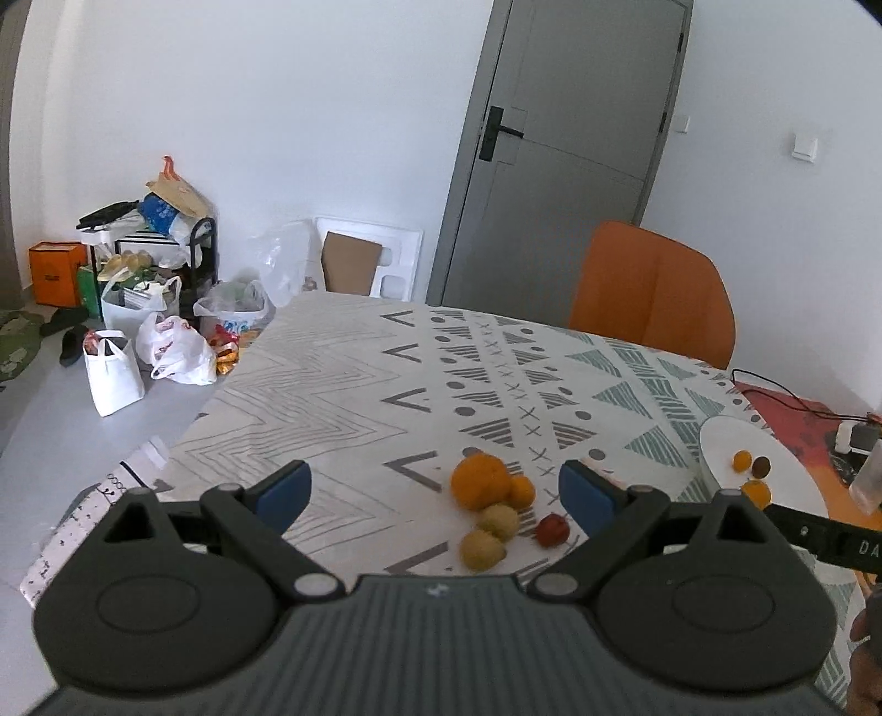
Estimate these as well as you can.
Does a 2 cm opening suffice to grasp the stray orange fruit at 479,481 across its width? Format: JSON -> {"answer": false}
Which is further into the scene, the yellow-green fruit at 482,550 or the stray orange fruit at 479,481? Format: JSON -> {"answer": "stray orange fruit"}
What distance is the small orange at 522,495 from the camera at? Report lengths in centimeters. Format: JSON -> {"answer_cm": 28.8}
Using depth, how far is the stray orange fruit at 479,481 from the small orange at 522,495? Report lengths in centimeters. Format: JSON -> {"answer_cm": 4.0}
